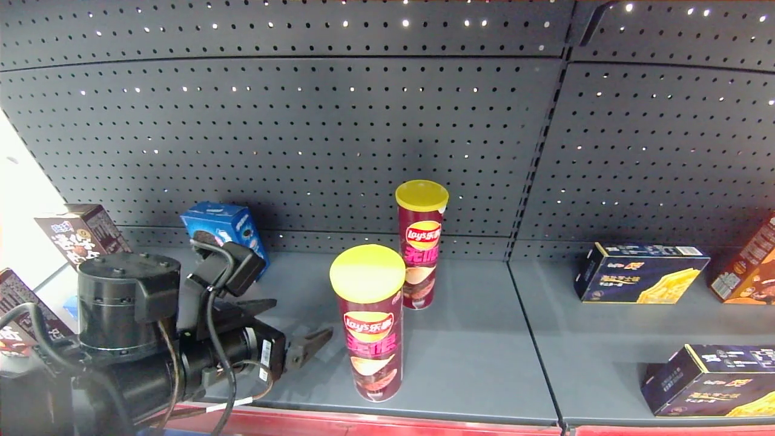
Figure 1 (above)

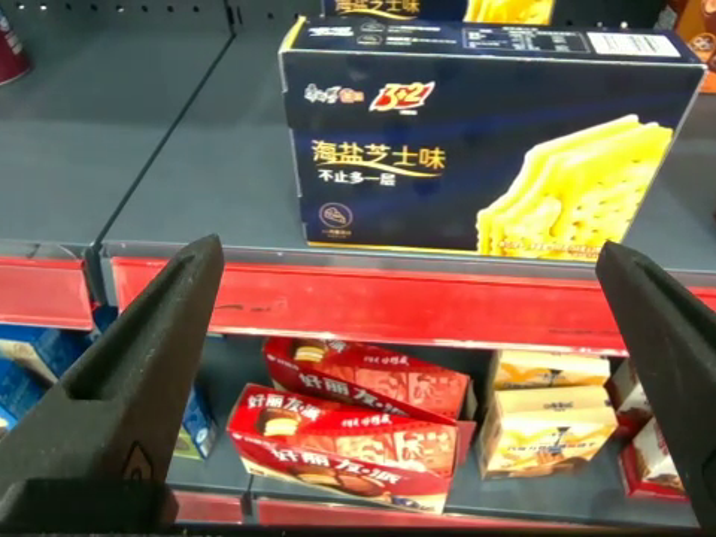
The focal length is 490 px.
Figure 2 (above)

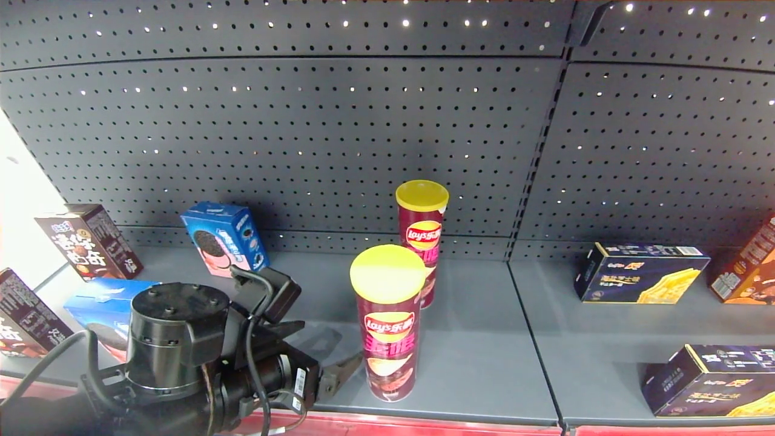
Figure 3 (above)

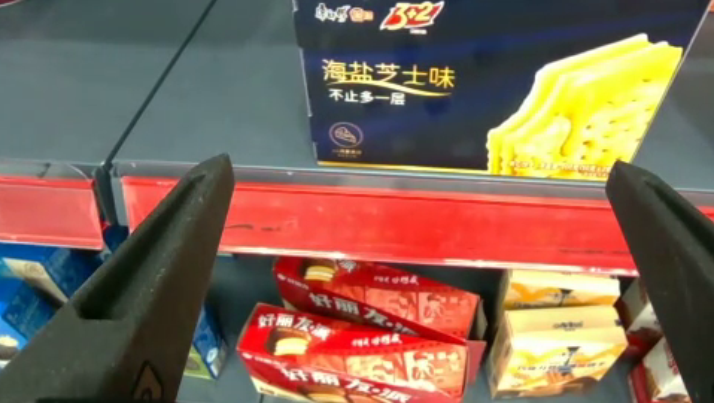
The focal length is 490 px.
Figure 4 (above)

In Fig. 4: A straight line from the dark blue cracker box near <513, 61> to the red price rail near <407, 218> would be 9.2 centimetres long.
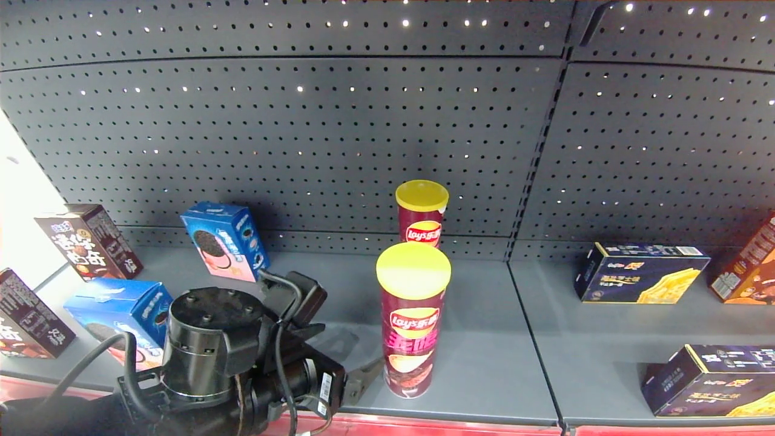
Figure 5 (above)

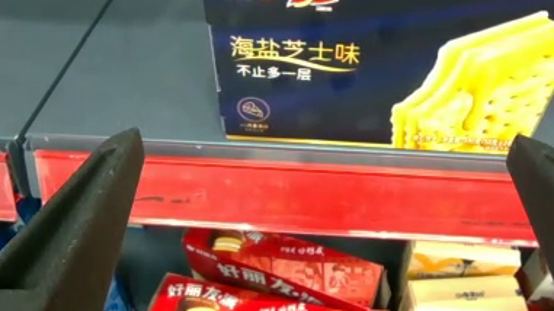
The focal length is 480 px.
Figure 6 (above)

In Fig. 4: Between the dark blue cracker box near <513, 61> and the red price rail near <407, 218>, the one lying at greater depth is the red price rail.
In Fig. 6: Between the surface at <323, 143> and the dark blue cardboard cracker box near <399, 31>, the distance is 7.1 centimetres.
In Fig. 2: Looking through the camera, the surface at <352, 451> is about 48.1 centimetres away.
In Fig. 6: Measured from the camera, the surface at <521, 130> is 22.3 centimetres away.
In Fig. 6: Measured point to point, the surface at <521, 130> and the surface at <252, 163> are 13.2 centimetres apart.
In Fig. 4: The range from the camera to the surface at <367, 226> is 25.1 centimetres.
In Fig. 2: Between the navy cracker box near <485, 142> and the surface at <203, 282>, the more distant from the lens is the navy cracker box near <485, 142>.
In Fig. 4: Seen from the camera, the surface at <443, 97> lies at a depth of 20.9 centimetres.
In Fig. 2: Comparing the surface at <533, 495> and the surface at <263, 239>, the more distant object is the surface at <533, 495>.
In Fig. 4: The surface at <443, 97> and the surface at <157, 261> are 15.1 centimetres apart.
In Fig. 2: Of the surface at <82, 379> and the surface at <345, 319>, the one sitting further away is the surface at <345, 319>.
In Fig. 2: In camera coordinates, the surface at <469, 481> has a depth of 54.6 centimetres.
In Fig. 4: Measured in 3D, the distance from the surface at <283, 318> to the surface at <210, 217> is 42.6 centimetres.
